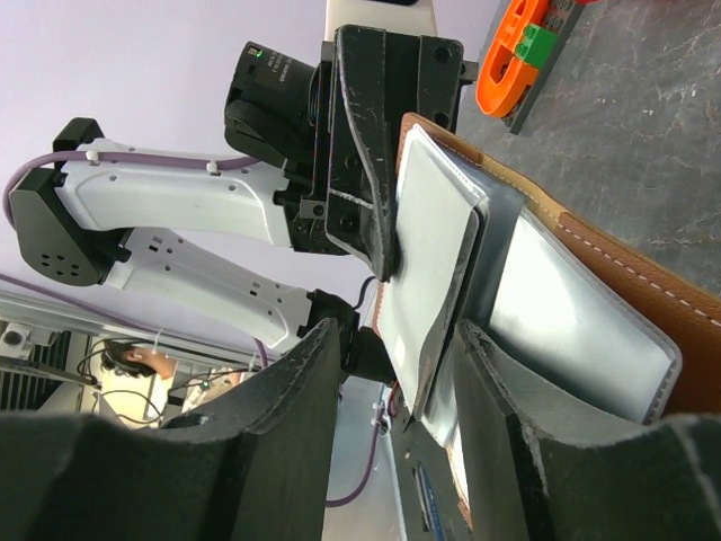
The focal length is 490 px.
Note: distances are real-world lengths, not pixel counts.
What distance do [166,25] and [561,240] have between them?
78.1cm

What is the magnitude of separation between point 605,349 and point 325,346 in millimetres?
62

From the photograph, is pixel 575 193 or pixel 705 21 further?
pixel 575 193

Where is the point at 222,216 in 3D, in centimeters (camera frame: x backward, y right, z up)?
(-39.3, -10.8, 4.2)

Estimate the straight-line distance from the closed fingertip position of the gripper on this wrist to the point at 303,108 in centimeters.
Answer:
20.5

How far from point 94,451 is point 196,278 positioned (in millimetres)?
483

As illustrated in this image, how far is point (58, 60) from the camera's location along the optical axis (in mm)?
736

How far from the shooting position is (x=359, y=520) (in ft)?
1.986

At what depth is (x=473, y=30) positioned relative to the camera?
29.04 inches

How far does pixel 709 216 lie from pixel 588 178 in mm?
117

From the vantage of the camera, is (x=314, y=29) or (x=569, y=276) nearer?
(x=569, y=276)

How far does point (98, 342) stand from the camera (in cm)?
93.5

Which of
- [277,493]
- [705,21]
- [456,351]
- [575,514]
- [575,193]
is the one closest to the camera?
[575,514]

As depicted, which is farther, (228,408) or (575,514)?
(228,408)

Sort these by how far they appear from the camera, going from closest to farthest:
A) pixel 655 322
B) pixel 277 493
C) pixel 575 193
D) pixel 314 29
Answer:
pixel 277 493
pixel 655 322
pixel 575 193
pixel 314 29

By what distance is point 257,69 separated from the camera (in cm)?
30.4

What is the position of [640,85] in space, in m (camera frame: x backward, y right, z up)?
(-0.300, 0.181, 0.120)

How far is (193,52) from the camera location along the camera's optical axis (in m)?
0.744

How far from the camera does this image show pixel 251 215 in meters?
0.384

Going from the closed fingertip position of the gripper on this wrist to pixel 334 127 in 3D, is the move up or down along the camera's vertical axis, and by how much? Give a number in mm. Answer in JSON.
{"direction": "up", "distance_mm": 86}

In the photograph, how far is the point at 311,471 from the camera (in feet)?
0.315

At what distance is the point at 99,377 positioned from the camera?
962 mm

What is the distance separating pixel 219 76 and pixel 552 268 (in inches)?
29.69

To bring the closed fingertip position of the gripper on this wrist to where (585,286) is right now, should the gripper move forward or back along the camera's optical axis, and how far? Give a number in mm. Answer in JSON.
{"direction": "back", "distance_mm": 49}

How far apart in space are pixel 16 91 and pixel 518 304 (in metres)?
0.867

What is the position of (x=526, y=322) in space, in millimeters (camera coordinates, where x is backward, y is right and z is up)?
(-119, 42, -13)

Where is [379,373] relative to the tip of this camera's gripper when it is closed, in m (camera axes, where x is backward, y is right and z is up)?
(-0.431, 0.012, -0.106)
